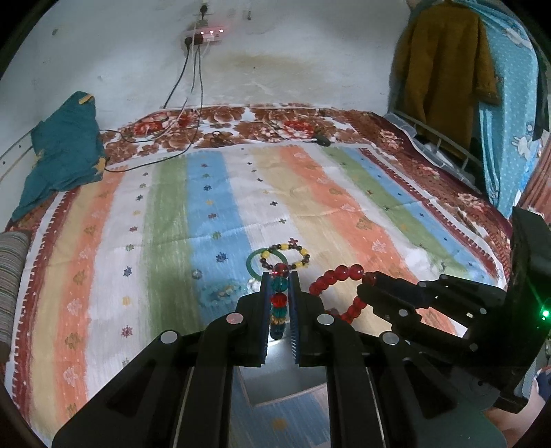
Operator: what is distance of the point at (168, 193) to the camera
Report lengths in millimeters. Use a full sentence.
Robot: The point at (168, 193) has a depth from the camera of 488 mm.
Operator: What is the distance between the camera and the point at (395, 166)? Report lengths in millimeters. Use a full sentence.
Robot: Along the camera's viewing axis, the point at (395, 166) is 827 mm out.
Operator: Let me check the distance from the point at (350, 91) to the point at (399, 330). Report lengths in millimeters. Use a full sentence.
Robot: The Euclidean distance from the point at (350, 91) to the point at (399, 330) measures 1279 mm.
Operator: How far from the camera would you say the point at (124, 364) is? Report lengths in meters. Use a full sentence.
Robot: The point at (124, 364) lies at roughly 0.194 m from the camera.
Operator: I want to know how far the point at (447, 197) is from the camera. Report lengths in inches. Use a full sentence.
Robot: Looking through the camera, the point at (447, 197) is about 26.3 in away.
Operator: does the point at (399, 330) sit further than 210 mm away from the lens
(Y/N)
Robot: N.
